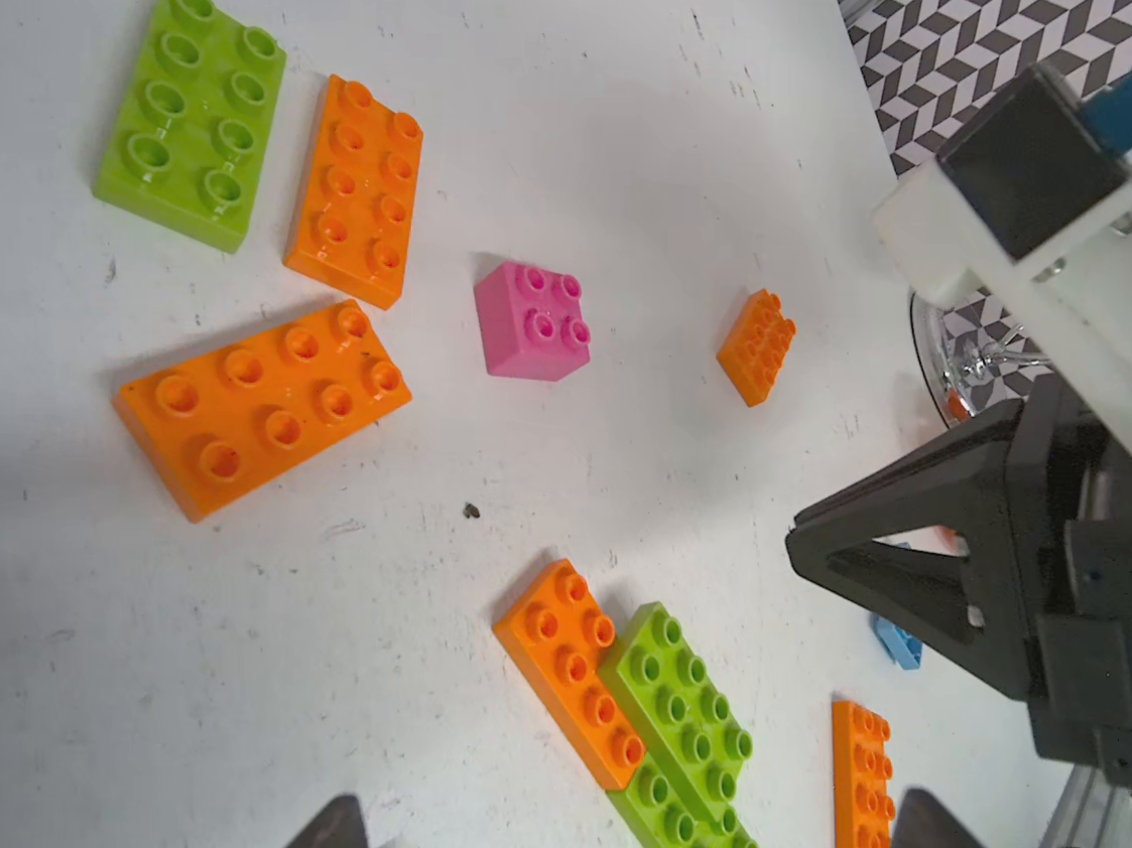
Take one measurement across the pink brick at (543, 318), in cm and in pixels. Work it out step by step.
Physical span ≈ 3.6 cm
Endpoints: (481, 330), (580, 312)
Span in the image = √((580 - 481)² + (330 - 312)²) = 101 px
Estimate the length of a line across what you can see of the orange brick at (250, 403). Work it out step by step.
Physical span ≈ 6.2 cm
Endpoints: (150, 459), (375, 335)
Span in the image = √((375 - 150)² + (459 - 335)²) = 257 px
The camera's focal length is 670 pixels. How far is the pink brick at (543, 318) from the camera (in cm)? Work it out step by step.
Depth = focal length × physical span / span in the image = 670 × 3.6 / 101 = 23.9 cm
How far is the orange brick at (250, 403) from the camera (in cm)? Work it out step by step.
Depth = focal length × physical span / span in the image = 670 × 6.2 / 257 = 16.2 cm
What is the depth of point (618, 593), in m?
0.247
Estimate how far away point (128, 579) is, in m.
0.147
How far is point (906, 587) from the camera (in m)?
0.212
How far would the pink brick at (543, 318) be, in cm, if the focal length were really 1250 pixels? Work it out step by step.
Depth = focal length × physical span / span in the image = 1250 × 3.6 / 101 = 44.6 cm
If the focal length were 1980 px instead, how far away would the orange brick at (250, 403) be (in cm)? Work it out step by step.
Depth = focal length × physical span / span in the image = 1980 × 6.2 / 257 = 47.8 cm
